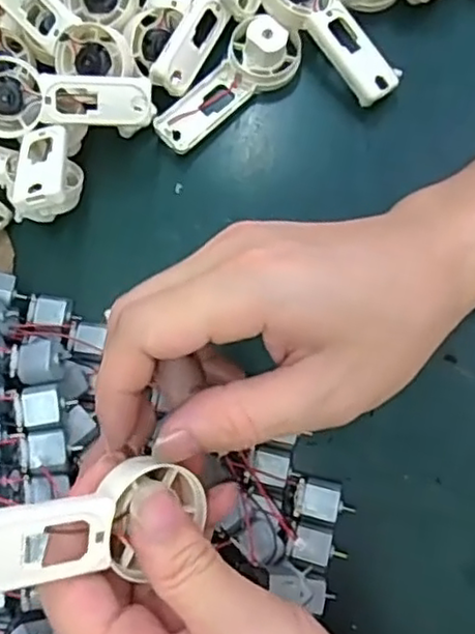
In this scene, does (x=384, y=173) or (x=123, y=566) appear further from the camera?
(x=384, y=173)

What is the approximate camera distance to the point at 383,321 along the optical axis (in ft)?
0.721

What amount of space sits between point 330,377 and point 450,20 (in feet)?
0.835

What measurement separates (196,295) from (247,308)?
0.054 ft

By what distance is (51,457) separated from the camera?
286 mm

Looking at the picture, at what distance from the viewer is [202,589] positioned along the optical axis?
21.4cm

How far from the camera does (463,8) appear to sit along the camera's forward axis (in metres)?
0.375

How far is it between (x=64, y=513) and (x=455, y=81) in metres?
0.304

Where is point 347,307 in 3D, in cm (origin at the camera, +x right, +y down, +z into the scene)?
(3.4, -0.4, 21.7)

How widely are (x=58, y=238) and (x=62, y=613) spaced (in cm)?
20.7

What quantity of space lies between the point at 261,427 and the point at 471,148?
223 mm

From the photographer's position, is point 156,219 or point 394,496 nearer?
point 394,496

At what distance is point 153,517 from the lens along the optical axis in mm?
220

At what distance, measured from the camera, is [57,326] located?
1.109 ft

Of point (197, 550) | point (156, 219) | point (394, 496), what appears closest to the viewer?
point (197, 550)

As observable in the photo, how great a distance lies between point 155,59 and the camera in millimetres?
355

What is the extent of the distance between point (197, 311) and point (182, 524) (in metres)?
0.071

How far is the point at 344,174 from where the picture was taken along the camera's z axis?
367 mm

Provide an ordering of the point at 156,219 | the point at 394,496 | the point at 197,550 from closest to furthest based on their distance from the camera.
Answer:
the point at 197,550
the point at 394,496
the point at 156,219

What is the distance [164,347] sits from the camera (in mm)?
215

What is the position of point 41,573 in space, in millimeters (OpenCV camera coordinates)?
(-60, 77, 208)

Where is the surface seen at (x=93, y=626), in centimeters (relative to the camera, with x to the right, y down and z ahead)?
(-4.4, 9.4, 21.1)

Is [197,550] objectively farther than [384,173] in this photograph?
No
